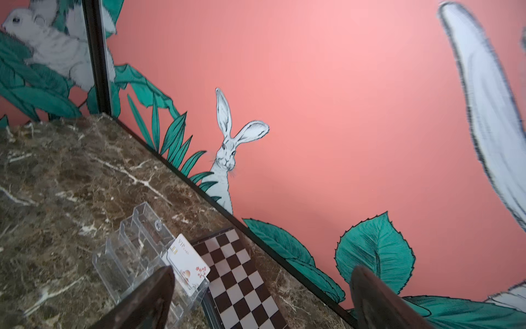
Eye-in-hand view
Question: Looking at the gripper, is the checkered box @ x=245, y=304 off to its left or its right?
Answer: Left

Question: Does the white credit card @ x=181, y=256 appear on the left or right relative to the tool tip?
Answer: Left

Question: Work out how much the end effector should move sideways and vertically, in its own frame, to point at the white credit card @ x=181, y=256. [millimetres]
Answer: 139 millimetres to the left / 189 millimetres down

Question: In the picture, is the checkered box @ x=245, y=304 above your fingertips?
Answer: No

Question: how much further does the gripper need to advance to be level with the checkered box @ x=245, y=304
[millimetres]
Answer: 153 millimetres

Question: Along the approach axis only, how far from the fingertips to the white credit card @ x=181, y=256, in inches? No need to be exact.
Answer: 7 inches

